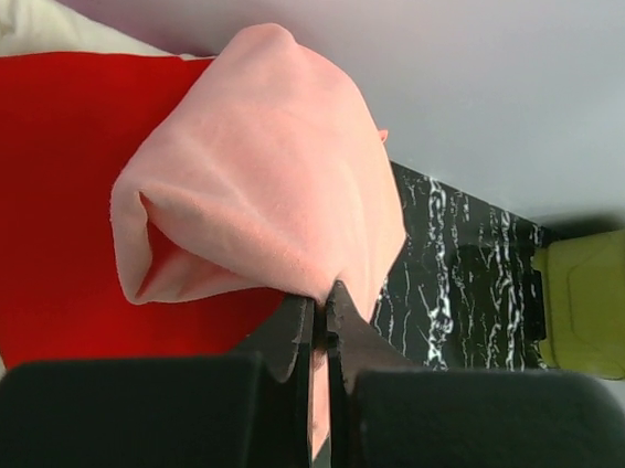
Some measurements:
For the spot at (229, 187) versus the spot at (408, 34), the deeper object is the spot at (408, 34).
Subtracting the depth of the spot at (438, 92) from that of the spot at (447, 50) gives -0.061 meters.
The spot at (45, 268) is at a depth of 0.195 meters.
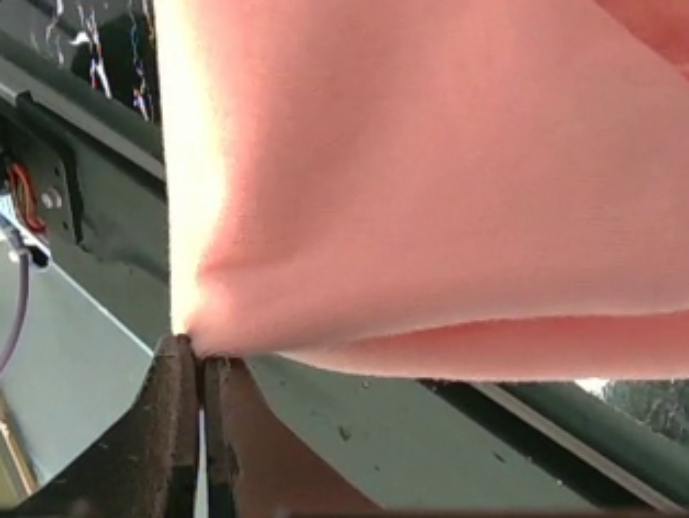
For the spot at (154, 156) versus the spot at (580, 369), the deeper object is the spot at (154, 156).
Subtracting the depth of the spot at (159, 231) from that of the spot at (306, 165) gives -0.285 meters.
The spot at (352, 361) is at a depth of 0.175 meters.
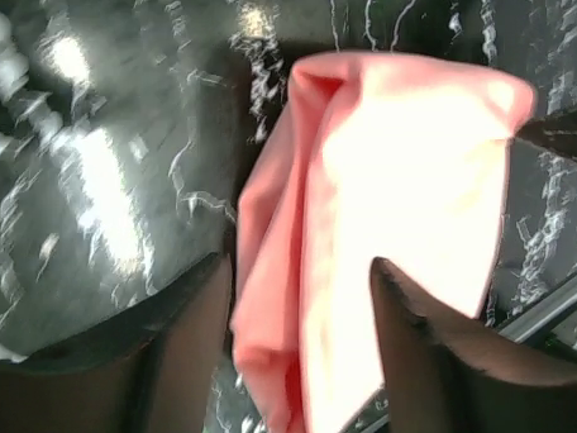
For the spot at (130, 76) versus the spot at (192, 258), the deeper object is the spot at (192, 258).
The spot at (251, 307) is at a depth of 0.278 meters.
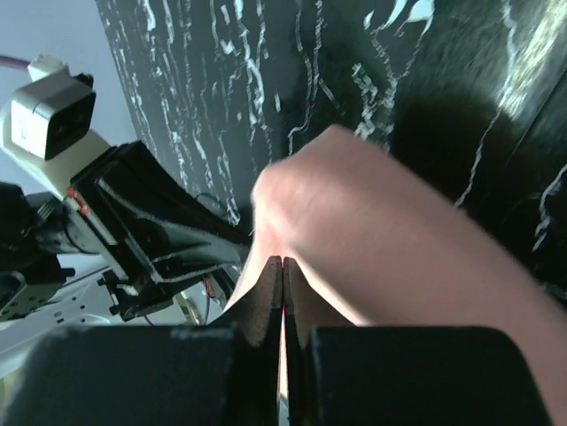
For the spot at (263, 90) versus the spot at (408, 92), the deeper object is the spot at (263, 90).
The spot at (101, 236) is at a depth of 0.243 meters.
